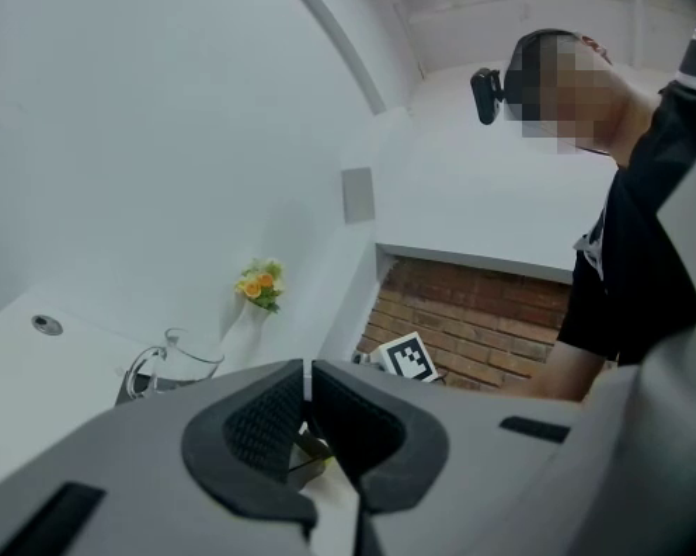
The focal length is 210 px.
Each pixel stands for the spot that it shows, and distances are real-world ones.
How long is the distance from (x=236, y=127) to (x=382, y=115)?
0.723m

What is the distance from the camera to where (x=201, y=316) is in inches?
19.33

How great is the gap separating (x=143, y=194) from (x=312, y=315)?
2.053ft

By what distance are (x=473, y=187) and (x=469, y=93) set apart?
0.782 m

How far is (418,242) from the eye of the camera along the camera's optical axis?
0.742 m

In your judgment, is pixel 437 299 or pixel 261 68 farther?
pixel 437 299

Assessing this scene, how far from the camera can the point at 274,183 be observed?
1.905 feet

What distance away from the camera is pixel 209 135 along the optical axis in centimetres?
39.4

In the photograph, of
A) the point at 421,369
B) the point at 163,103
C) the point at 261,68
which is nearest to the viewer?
the point at 421,369

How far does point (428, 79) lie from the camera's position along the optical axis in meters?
1.144

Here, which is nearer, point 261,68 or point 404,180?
point 261,68

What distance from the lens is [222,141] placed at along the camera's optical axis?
425 mm

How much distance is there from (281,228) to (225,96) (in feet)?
1.390

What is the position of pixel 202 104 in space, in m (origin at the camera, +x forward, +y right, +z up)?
(0.352, -0.347, 0.438)

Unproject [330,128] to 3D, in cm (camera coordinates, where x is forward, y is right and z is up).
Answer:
(70.5, -5.0, 57.5)

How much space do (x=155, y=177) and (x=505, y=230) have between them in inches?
39.00

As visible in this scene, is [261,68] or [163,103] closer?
[163,103]

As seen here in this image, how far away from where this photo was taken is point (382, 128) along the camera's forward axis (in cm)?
80.4

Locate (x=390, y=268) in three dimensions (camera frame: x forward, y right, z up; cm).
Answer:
(90.7, 18.2, 3.8)

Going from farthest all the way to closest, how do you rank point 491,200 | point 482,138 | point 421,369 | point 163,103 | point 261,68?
1. point 482,138
2. point 491,200
3. point 261,68
4. point 163,103
5. point 421,369

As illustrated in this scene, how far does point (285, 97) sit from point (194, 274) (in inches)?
24.42

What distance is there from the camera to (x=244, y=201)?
522mm

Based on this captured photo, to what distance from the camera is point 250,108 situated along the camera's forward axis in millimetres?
453
